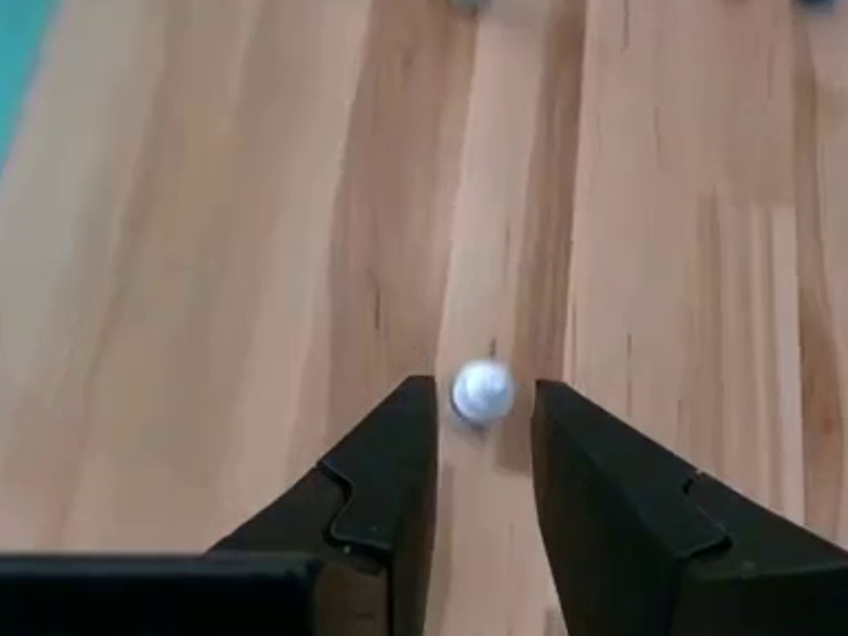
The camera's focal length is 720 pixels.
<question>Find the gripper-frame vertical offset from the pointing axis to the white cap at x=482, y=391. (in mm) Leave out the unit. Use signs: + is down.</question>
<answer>41</answer>
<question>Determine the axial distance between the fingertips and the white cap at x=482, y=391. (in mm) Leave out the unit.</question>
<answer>86</answer>
